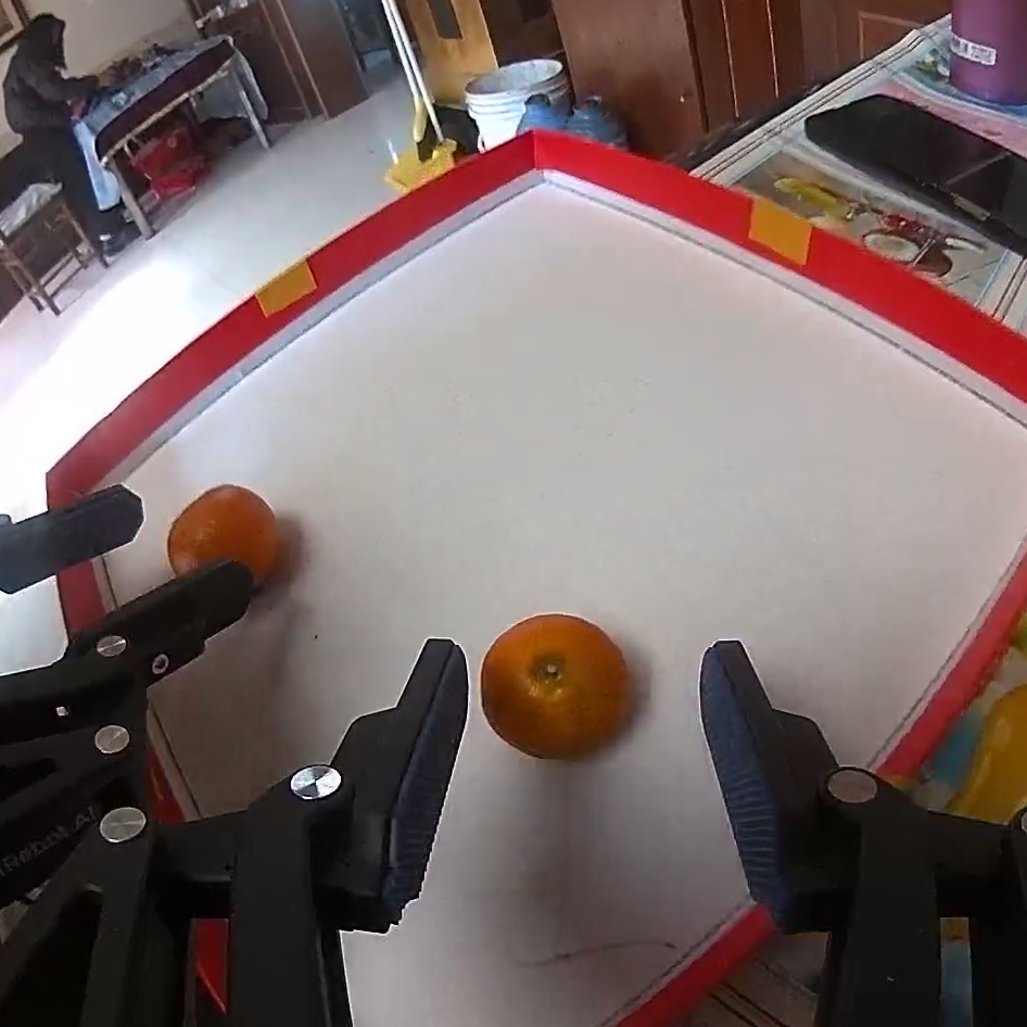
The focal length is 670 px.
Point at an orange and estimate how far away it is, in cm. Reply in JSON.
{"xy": [554, 679], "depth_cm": 12.8}
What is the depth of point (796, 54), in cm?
117.9
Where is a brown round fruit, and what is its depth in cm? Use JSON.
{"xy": [228, 521], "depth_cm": 17.2}
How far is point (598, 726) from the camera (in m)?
0.130
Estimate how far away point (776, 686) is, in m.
0.145
